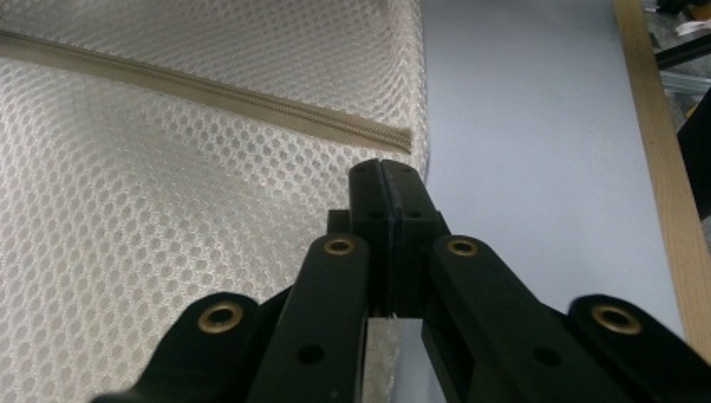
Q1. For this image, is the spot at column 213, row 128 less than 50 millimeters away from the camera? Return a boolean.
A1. False

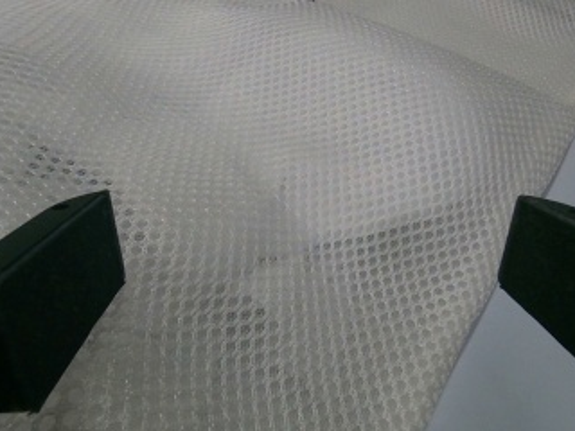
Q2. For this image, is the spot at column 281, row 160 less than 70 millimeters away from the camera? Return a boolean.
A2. False

